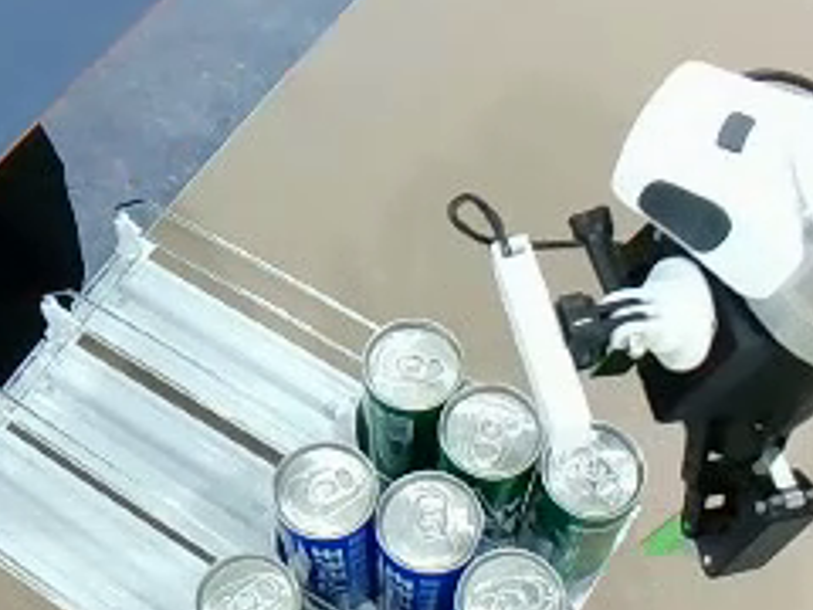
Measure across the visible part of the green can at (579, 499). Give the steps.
Actual size ≈ 4.7 cm
Edges: (540, 479), (624, 524)
Size in the image = √((624 - 540)² + (524 - 479)²) = 95 px
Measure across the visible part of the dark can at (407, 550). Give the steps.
Actual size ≈ 4.3 cm
Edges: (377, 540), (463, 569)
Size in the image = √((463 - 377)² + (569 - 540)²) = 91 px
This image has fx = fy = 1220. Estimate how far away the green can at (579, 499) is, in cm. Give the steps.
Distance = focal length × actual size / size in the image = 1220 × 4.7 / 95 = 60.4 cm
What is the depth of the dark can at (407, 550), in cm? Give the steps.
Distance = focal length × actual size / size in the image = 1220 × 4.3 / 91 = 57.6 cm
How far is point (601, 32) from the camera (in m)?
0.858
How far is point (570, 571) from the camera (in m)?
0.644
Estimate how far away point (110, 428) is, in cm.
75.4
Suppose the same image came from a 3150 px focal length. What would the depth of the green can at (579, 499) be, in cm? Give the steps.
Distance = focal length × actual size / size in the image = 3150 × 4.7 / 95 = 155.8 cm
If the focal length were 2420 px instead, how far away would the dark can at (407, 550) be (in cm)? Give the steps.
Distance = focal length × actual size / size in the image = 2420 × 4.3 / 91 = 114.4 cm
